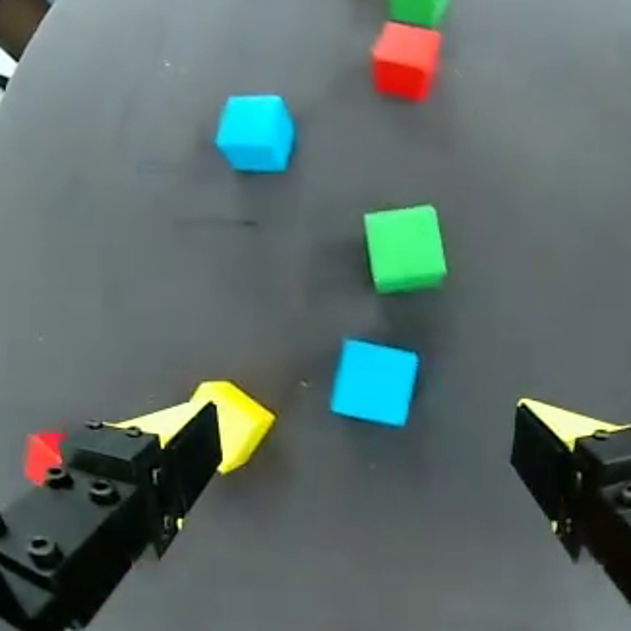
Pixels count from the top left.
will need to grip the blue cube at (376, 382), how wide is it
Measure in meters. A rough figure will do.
approximately 0.03 meters

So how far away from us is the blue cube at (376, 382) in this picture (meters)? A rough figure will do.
approximately 0.16 meters

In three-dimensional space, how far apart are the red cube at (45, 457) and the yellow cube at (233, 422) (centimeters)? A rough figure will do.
approximately 13 centimeters

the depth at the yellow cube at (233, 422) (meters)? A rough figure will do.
approximately 0.16 meters

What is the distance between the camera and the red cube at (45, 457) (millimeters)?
approximately 153 millimeters

